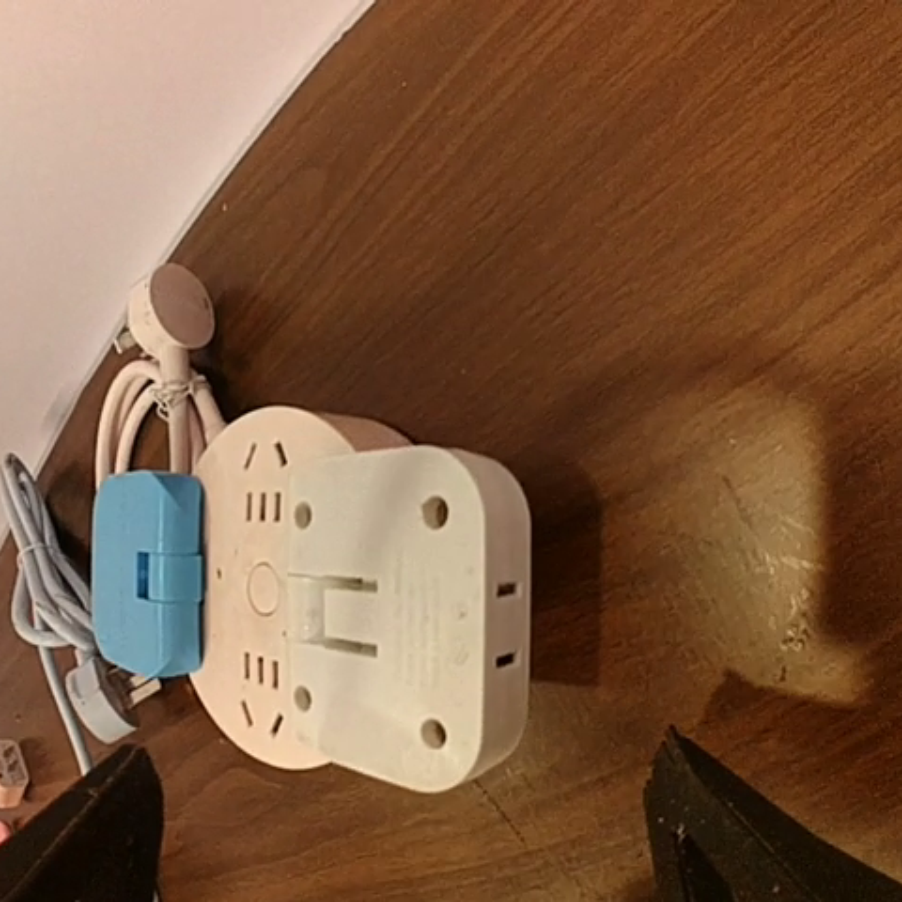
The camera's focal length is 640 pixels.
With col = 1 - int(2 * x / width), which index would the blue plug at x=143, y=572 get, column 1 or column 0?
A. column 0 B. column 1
B. column 1
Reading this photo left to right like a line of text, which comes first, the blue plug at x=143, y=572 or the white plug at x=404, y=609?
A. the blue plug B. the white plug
A. the blue plug
